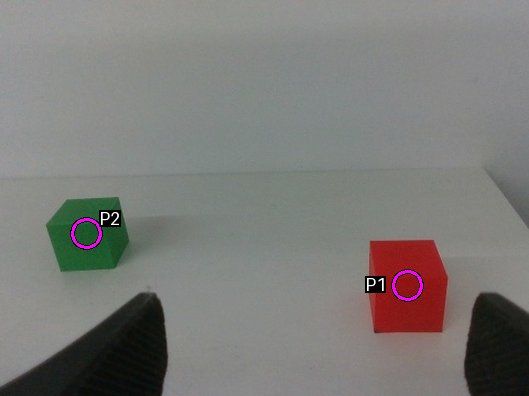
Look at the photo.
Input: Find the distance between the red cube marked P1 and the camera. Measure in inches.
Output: around 13.8 inches
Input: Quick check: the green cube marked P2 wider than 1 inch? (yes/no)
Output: yes
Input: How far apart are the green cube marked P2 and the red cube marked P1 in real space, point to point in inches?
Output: around 11.2 inches
